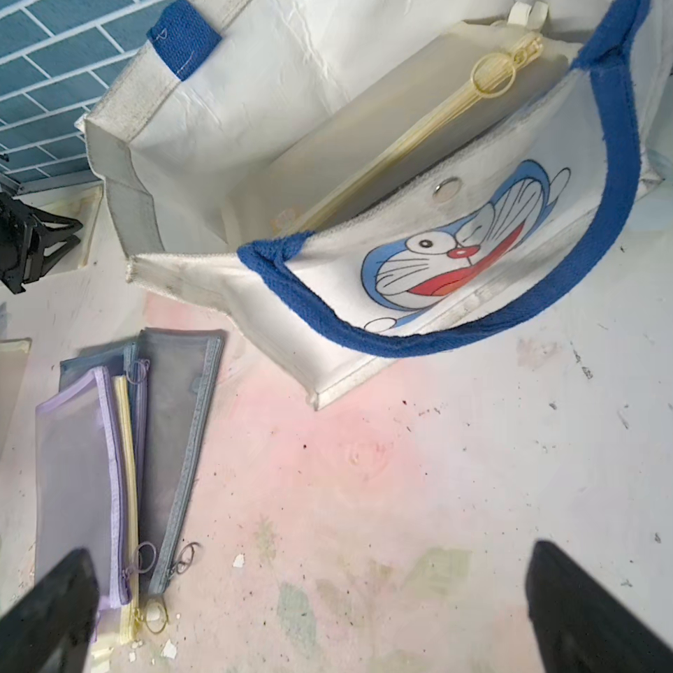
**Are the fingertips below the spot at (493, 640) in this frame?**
no

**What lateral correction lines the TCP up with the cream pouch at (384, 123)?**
5.9 centimetres right

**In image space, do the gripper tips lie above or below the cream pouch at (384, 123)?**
below

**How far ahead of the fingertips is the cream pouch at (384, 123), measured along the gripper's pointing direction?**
~28.7 centimetres

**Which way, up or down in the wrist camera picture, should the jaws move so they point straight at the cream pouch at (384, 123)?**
up

